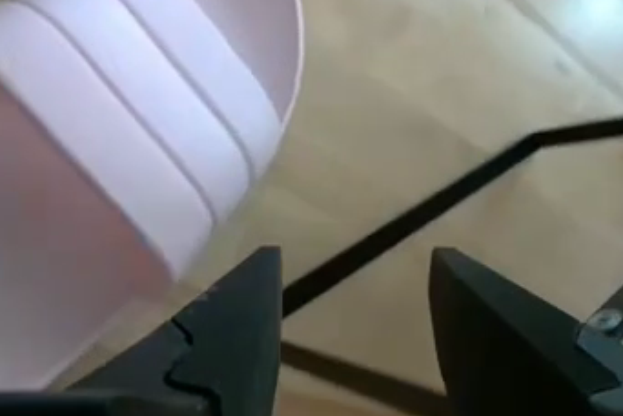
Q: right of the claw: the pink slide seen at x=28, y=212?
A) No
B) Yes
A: A) No
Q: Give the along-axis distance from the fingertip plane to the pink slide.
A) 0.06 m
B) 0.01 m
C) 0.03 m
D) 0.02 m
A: A) 0.06 m
